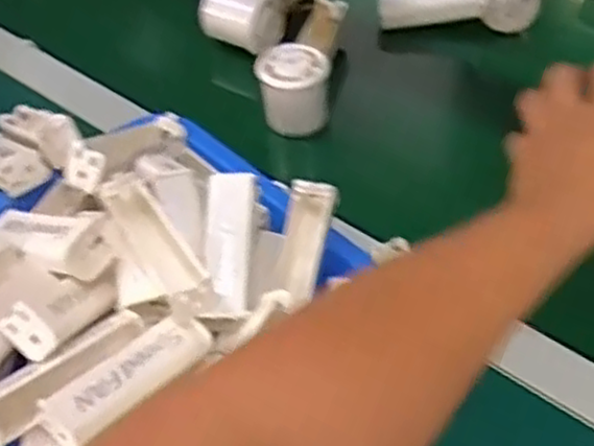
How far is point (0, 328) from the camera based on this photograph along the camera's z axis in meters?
0.45

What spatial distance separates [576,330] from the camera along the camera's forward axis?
2.158 ft

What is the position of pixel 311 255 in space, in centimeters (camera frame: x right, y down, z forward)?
(1.0, 2.2, 51.1)

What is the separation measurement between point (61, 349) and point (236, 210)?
0.448 feet

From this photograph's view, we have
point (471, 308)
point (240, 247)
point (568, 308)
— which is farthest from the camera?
point (568, 308)

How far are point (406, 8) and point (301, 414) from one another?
0.55 m

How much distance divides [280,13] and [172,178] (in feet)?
0.89

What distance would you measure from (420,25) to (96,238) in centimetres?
41.3

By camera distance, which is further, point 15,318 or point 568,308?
point 568,308

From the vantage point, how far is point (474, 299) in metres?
0.34

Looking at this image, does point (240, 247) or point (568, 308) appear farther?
point (568, 308)

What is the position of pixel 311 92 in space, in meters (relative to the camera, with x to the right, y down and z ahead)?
(0.013, -0.111, 0.652)

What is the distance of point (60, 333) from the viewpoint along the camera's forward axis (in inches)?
18.07

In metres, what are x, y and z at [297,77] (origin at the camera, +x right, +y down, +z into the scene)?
(0.000, -0.118, 0.626)

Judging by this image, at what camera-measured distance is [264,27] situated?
28.13 inches

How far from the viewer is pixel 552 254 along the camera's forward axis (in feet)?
1.21

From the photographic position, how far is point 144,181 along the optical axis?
0.51m

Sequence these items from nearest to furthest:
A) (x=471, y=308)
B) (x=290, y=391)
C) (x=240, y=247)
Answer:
(x=290, y=391) < (x=471, y=308) < (x=240, y=247)

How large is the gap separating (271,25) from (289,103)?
10.7 centimetres

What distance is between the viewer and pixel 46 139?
56.5 centimetres

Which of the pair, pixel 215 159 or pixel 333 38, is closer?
pixel 215 159

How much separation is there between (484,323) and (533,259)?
0.04m

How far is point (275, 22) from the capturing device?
71.9 centimetres
